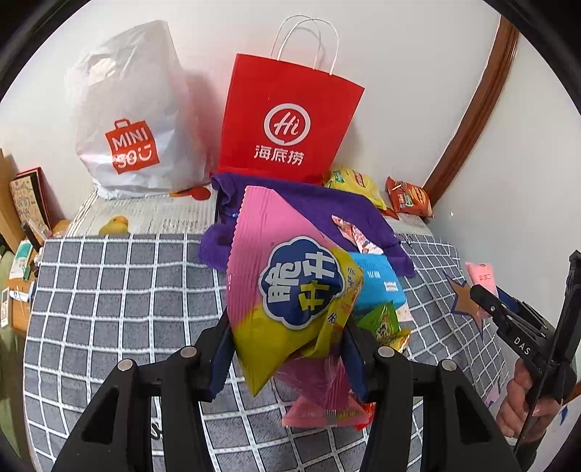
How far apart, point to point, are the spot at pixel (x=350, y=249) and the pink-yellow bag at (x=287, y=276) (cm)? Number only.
31.9
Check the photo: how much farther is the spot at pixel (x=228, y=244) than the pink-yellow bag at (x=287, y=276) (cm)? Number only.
21.0
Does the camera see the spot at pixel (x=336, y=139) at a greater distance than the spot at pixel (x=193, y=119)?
yes
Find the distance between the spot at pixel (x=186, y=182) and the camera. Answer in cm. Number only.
38.0
